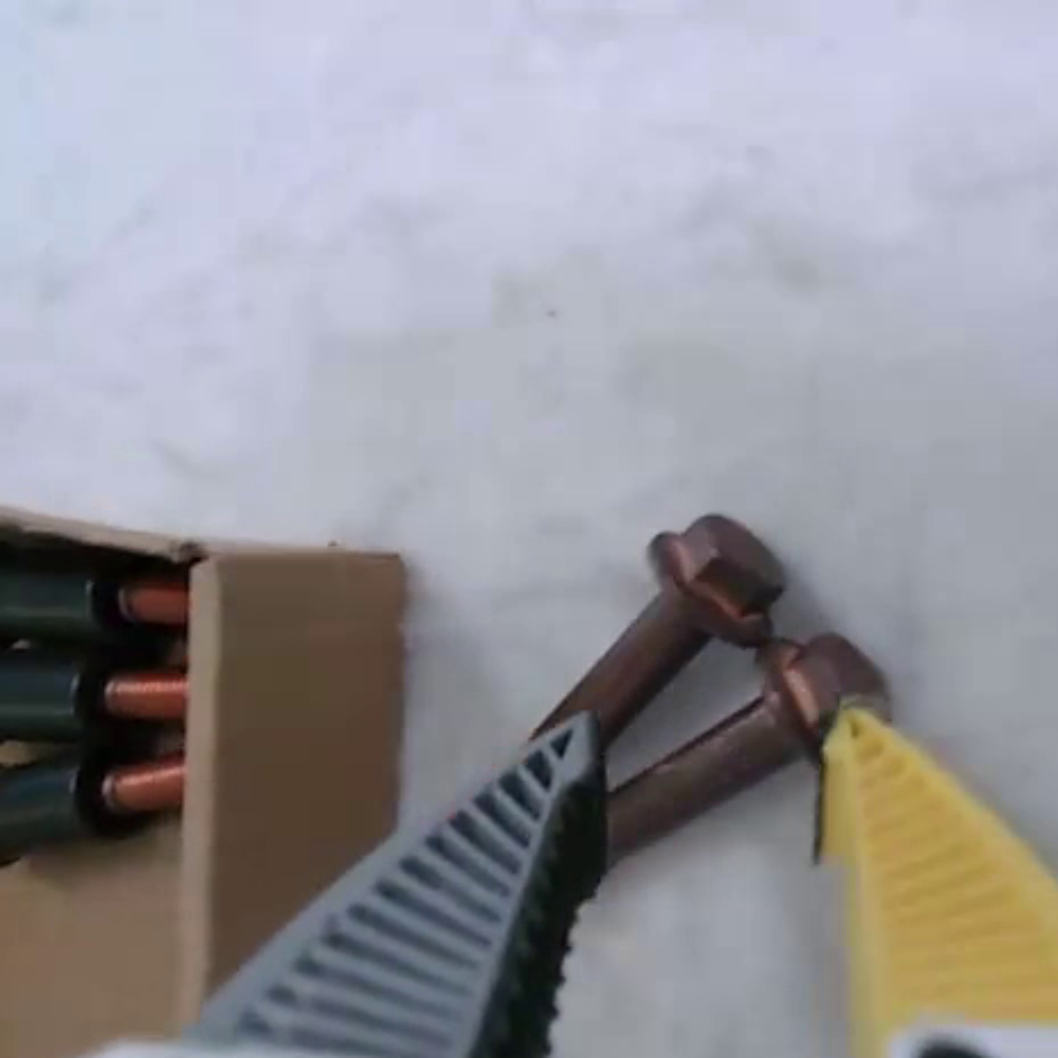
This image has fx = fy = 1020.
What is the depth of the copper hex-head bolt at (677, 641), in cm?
15.2
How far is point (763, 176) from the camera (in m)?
0.147
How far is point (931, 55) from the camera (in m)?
0.136
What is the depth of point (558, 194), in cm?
16.1
